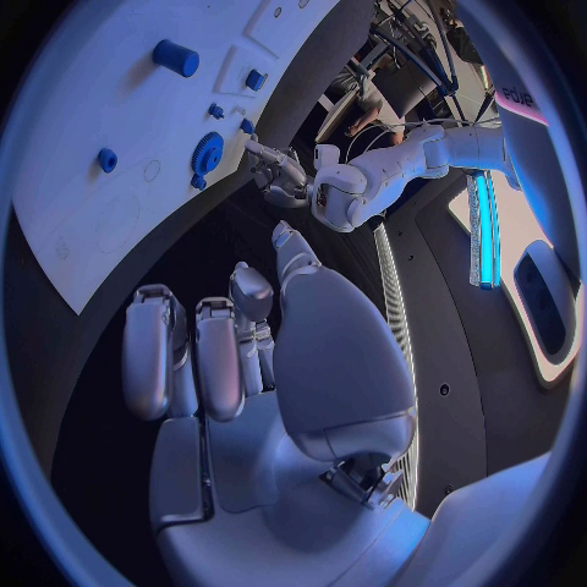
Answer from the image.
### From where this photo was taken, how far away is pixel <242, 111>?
18.9 cm

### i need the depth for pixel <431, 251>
153.9 cm

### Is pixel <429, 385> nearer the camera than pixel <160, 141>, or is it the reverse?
pixel <160, 141>

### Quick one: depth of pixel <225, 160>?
28.4 cm

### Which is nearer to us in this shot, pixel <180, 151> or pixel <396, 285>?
pixel <180, 151>

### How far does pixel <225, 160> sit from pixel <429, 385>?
167.4 cm

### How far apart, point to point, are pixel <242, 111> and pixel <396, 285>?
209.4 cm

